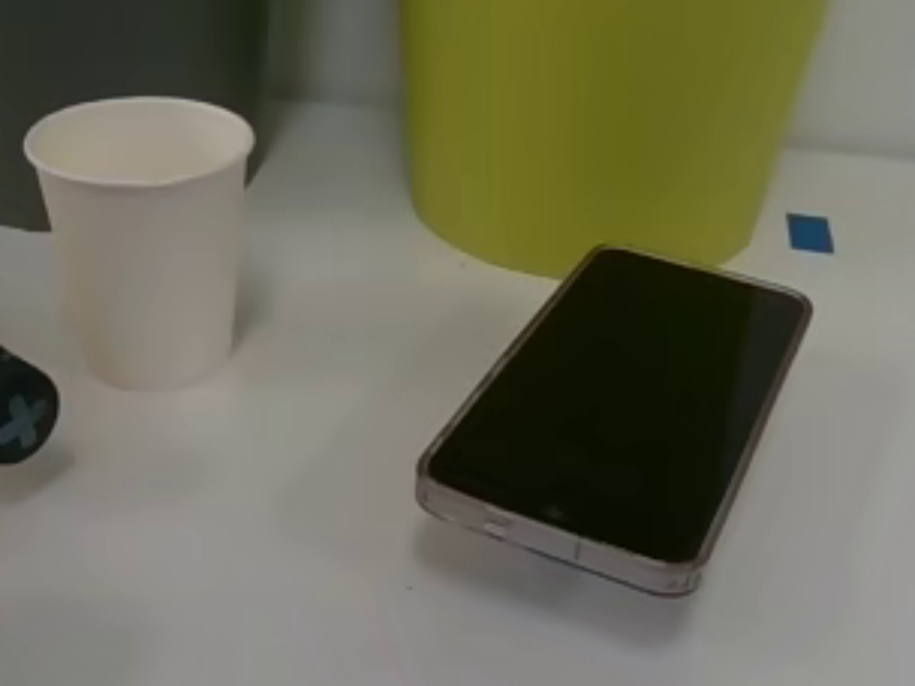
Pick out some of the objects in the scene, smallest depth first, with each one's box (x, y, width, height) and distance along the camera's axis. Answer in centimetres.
1. black smartphone: [418, 247, 395, 349], 32.9 cm
2. white paper cup: [24, 96, 229, 292], 35.3 cm

